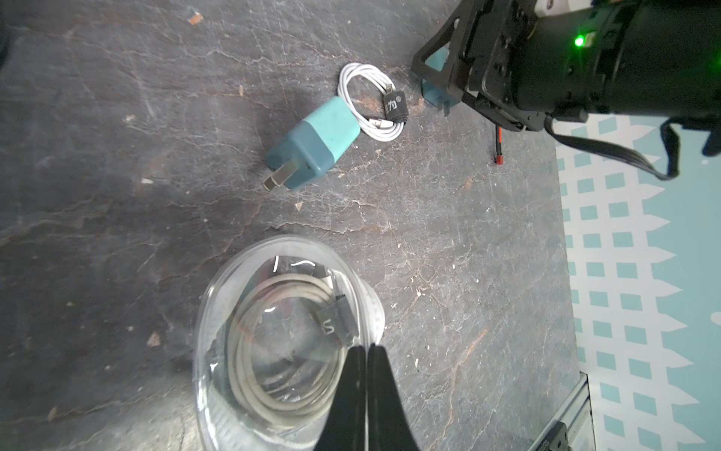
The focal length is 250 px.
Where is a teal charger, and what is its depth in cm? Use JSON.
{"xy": [311, 147], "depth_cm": 13.1}
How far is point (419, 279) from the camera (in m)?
0.237
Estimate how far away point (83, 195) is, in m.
0.106
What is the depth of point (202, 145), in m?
0.136
